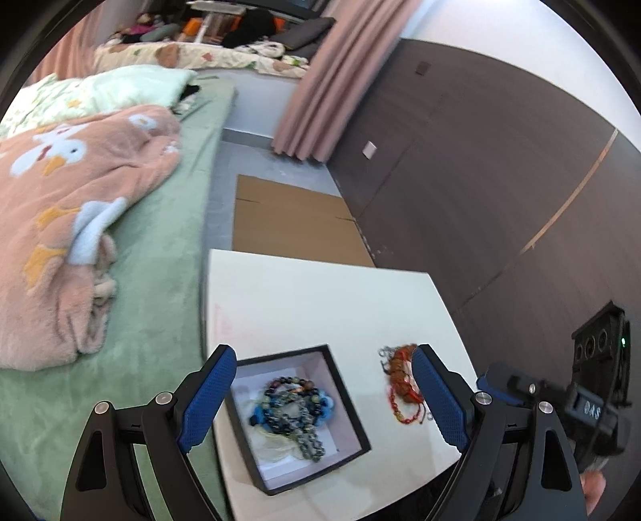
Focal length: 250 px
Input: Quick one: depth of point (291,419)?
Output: About 8.1 inches
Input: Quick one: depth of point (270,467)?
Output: About 7.0 inches
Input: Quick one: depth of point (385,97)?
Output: About 45.4 inches
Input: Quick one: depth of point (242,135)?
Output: About 55.7 inches
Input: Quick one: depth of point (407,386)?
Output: About 11.6 inches
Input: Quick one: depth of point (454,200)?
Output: About 32.0 inches
